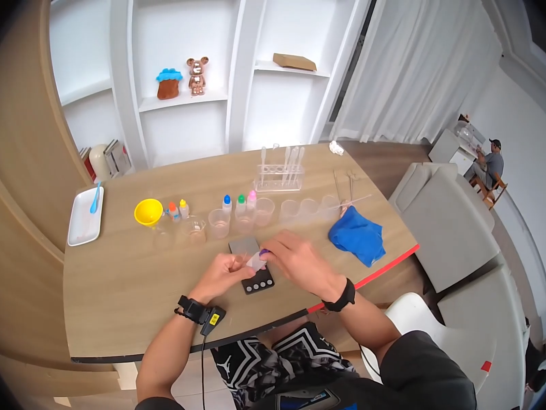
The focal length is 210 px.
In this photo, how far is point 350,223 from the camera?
60.7 centimetres

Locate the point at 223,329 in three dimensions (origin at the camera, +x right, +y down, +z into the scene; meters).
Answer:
(-0.108, 0.266, 0.388)

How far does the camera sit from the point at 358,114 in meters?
1.870

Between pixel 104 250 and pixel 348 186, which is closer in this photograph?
pixel 104 250

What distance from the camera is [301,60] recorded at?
125.2cm

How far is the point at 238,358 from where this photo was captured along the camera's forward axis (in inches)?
17.77

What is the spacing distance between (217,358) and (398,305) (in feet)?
2.541

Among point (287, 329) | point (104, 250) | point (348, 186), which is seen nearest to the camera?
point (104, 250)

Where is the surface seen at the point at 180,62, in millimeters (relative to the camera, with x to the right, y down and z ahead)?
(-646, -994, 1110)

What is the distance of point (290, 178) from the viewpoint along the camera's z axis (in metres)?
0.661

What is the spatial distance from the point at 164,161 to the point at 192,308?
1.602 meters

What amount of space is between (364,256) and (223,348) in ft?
1.580

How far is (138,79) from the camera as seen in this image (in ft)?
3.384

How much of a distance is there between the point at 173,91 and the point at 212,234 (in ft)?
3.749

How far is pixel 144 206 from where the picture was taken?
38.0cm

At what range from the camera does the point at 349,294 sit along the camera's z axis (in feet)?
1.079

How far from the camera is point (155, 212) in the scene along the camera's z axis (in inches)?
15.39

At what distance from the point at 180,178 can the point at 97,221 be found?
30.6 centimetres

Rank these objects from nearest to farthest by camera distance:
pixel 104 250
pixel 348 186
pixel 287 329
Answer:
pixel 104 250
pixel 287 329
pixel 348 186

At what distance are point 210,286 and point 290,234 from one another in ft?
0.600

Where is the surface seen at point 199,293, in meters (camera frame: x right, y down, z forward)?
(-0.144, 0.170, 0.364)
